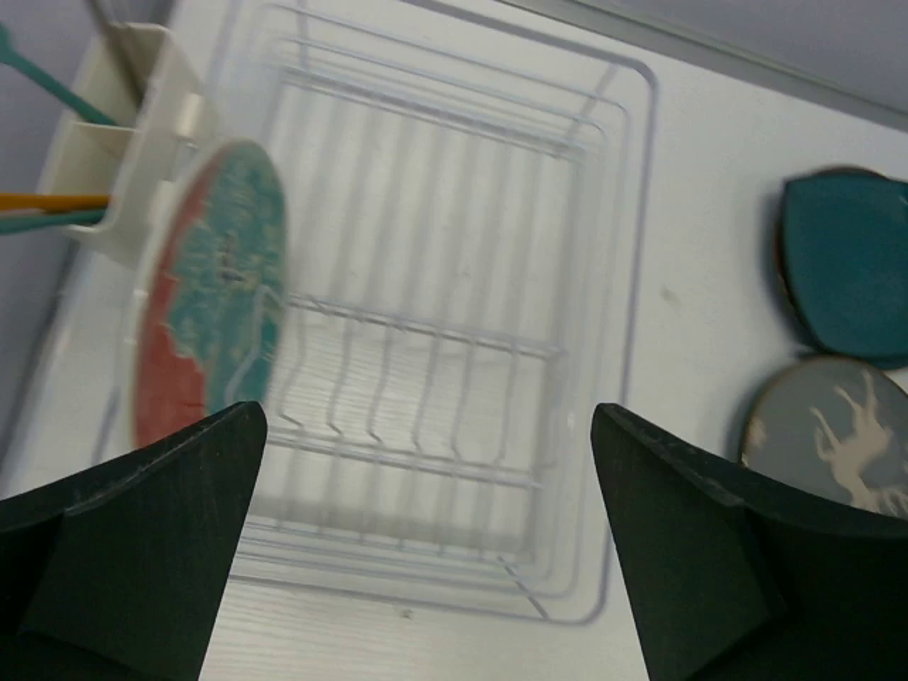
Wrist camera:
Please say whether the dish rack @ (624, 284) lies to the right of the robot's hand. yes
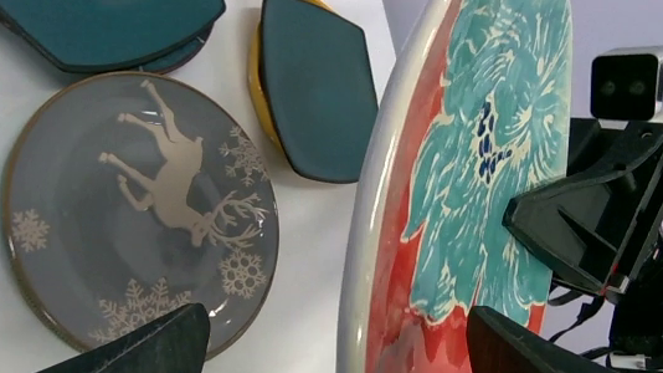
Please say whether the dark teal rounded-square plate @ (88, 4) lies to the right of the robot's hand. no
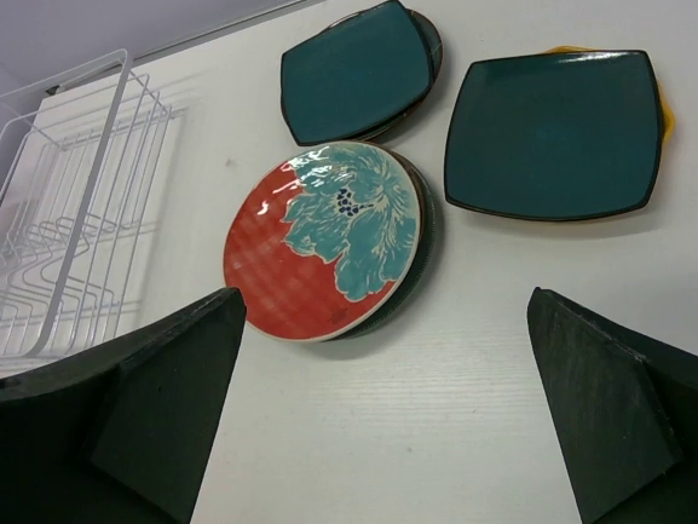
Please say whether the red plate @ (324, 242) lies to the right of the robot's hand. no
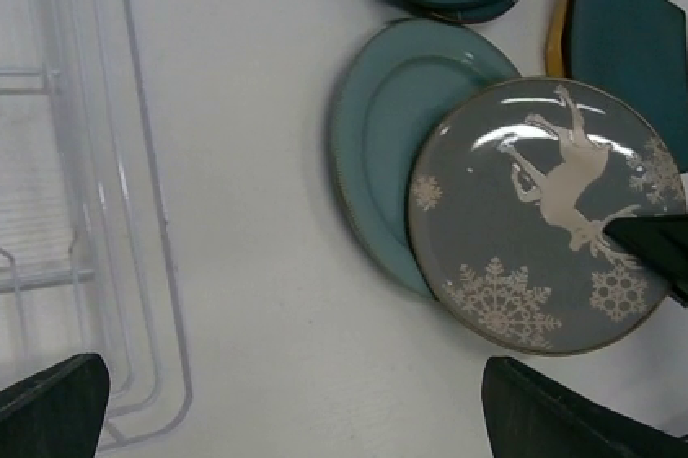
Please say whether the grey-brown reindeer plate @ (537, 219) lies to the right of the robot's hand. yes
